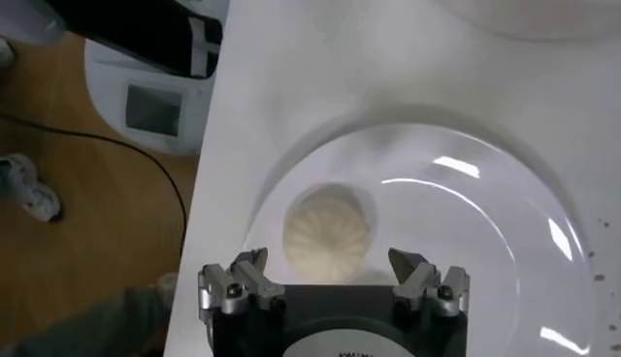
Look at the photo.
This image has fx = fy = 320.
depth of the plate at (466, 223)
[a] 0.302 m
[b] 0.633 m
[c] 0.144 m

[a] 0.302 m

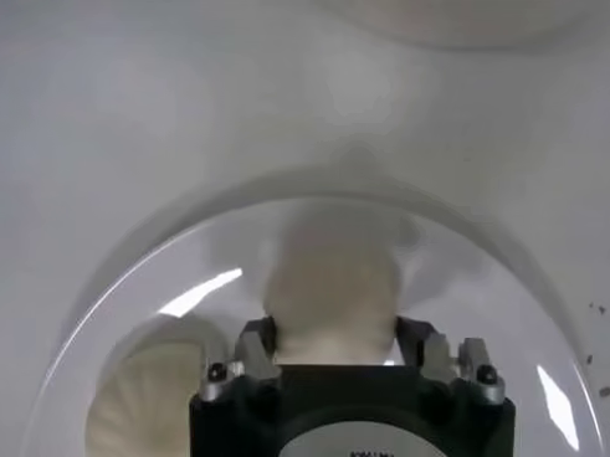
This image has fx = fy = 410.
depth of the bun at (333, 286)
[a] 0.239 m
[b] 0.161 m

[a] 0.239 m

